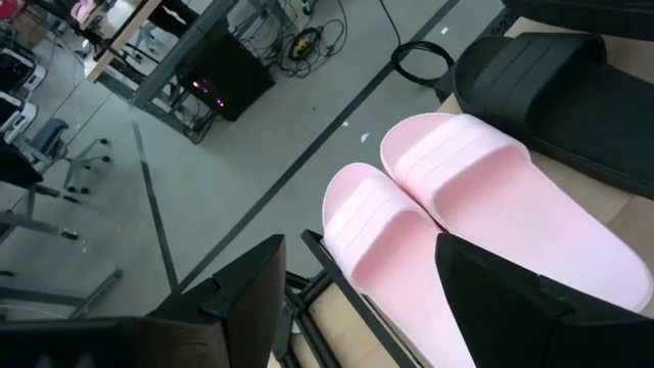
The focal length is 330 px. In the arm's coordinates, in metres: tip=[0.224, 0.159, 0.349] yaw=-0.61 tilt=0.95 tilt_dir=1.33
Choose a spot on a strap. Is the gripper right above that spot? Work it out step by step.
Strap: pixel (529, 61)
Spot straight below the gripper: (457, 318)
Gap right in the picture ~ 0.104 m
Gap up in the picture ~ 0.198 m
Picture right, in the arm's axes = (cos(yaw), sin(yaw)) = (cos(-0.61), sin(-0.61)) = (0.820, -0.573)
Picture up, in the arm's axes = (-sin(yaw), cos(yaw)) = (0.573, 0.820)
Move = gap right * picture right + gap up * picture up = 0.104 * (0.820, -0.573) + 0.198 * (0.573, 0.820) = (0.199, 0.103) m
Goal = tip + move = (0.224, 0.159) + (0.199, 0.103) = (0.423, 0.262) m
Distance to move = sqrt(0.199**2 + 0.103**2) = 0.224 m
Lined up (within 0.02 m)? 0.224 >= 0.02, so no
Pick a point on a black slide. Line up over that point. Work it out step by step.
Black slide: pixel (539, 85)
Spot straight below the gripper: (457, 318)
Gap right in the picture ~ 0.103 m
Gap up in the picture ~ 0.170 m
Picture right, in the arm's axes = (cos(yaw), sin(yaw)) = (cos(-0.61), sin(-0.61)) = (0.820, -0.573)
Picture up, in the arm's axes = (-sin(yaw), cos(yaw)) = (0.573, 0.820)
Move = gap right * picture right + gap up * picture up = 0.103 * (0.820, -0.573) + 0.170 * (0.573, 0.820) = (0.182, 0.080) m
Goal = tip + move = (0.224, 0.159) + (0.182, 0.080) = (0.406, 0.239) m
Distance to move = sqrt(0.182**2 + 0.080**2) = 0.199 m
Lined up to begin with (within 0.02 m)? 0.199 >= 0.02, so no
